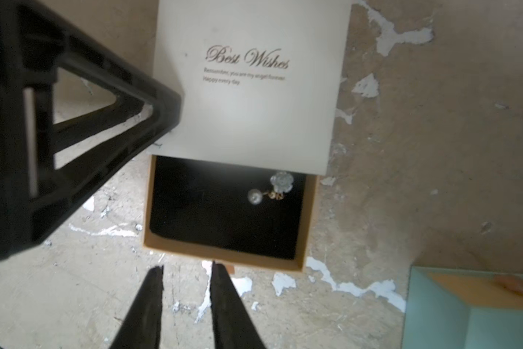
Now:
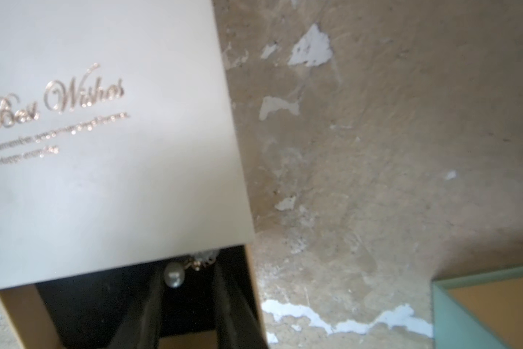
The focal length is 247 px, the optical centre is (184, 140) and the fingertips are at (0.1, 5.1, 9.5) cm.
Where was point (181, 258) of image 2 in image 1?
[265, 184]
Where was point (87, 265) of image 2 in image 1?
[222, 157]
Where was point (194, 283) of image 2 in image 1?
[264, 208]
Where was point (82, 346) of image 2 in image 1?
[160, 234]
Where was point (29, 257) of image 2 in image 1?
[191, 141]
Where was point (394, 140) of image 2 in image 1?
[404, 158]
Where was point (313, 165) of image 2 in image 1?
[352, 159]
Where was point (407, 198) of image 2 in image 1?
[405, 200]
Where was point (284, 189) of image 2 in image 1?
[330, 170]
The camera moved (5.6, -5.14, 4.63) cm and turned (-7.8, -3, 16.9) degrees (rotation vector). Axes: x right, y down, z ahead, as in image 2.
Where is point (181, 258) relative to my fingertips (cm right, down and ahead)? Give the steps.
In image 1: (265, 184)
Lens distortion: small
With the camera's turn undone = (265, 184) rotated by (7.8, 3, -16.9) degrees = (283, 123)
Shift in y = 123 - 258 = -135 px
Pixels from centre = 123 - 140 = -17 px
Depth = (focal length * move down - pixels from centre * move ahead) / shift = (247 * (-5.14) - (-17) * 4.63) / (-135) = (-1269.58 - (-78.71)) / (-135) = -1190.87 / (-135) = 8.8 cm
Right of the camera ~ -0.1 cm
Down from the camera ~ 3.9 cm
Offset = (right, down, depth) - fingertips = (-0.1, 3.9, 8.8) - (0.1, 5.1, 9.5) = (-0.2, -1.2, -0.7) cm
If I closed now, would that point be between the fingertips? maybe
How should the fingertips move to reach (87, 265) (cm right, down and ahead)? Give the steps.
In image 1: (222, 157)
Lens distortion: small
With the camera's turn undone = (222, 157) rotated by (7.8, 3, -16.9) degrees = (234, 110)
Shift in y = 110 - 265 = -155 px
Pixels from centre = 110 - 140 = -30 px
Depth = (focal length * move down - pixels from centre * move ahead) / shift = (247 * (-5.14) - (-30) * 4.63) / (-155) = (-1269.58 - (-138.9)) / (-155) = -1130.68 / (-155) = 7.3 cm
Right of the camera ~ -2.9 cm
Down from the camera ~ 3.4 cm
Offset = (right, down, depth) - fingertips = (-2.9, 3.4, 7.3) - (0.1, 5.1, 9.5) = (-3.0, -1.7, -2.2) cm
If I closed now, would that point be between the fingertips? no
